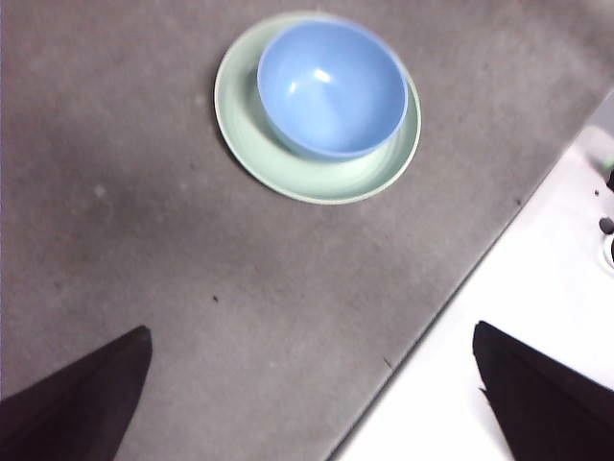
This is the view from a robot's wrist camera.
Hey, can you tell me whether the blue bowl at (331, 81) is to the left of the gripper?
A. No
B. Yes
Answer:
A. No
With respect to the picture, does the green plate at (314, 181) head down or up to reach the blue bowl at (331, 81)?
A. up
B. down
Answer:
A. up
